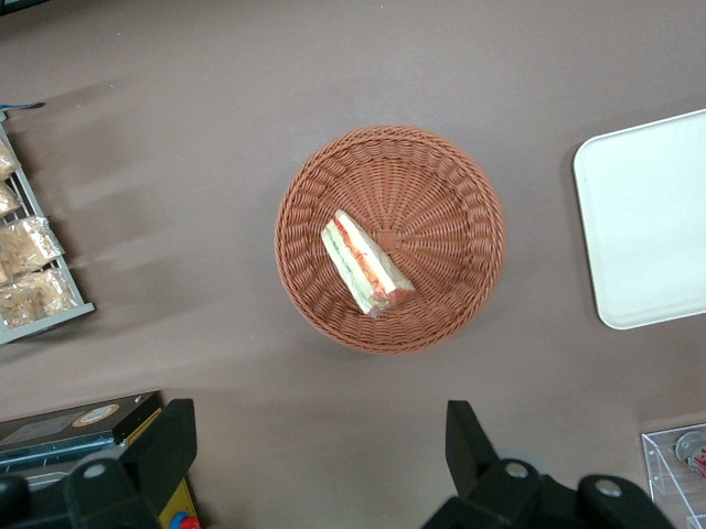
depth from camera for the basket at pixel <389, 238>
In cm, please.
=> 58.4 cm.
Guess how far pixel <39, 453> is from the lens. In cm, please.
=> 55.4 cm.
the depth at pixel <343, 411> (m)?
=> 0.649 m.
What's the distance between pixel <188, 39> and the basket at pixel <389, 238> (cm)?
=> 38.4 cm.
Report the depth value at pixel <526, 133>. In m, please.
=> 0.562 m.
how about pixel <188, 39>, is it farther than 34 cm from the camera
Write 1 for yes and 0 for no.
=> 1
